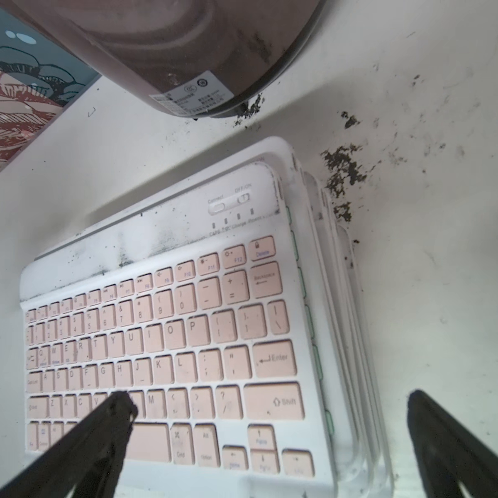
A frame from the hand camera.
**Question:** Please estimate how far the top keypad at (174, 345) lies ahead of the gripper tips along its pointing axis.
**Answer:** 52mm

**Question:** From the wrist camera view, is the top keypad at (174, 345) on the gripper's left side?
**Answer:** Yep

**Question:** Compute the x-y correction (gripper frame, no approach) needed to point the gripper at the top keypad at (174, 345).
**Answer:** 53mm left, 26mm down

